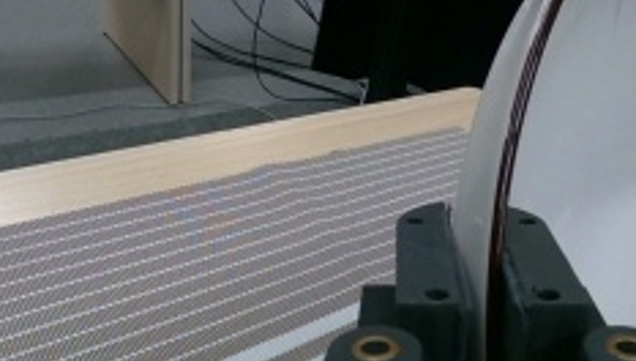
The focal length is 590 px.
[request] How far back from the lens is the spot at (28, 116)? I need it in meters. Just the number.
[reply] 1.732
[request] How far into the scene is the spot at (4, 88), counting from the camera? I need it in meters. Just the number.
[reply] 1.827
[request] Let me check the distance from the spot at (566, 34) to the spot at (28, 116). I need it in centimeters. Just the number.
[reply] 179.9
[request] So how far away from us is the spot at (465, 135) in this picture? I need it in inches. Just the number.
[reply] 22.6
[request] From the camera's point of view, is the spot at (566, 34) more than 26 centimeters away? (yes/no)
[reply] no
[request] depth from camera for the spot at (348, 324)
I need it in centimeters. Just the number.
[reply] 35.3
